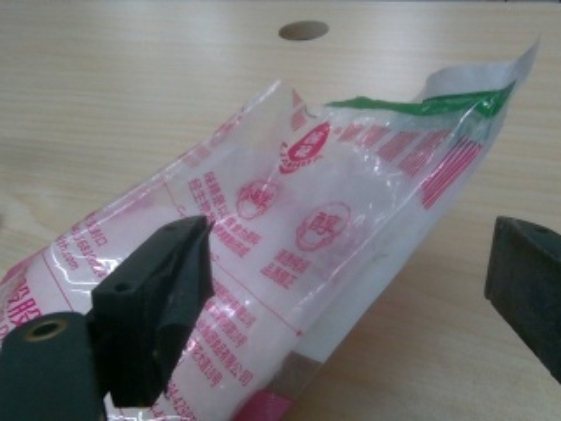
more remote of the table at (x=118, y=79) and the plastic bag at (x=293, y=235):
the table
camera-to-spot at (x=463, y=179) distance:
4 inches
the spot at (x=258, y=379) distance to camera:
4 inches
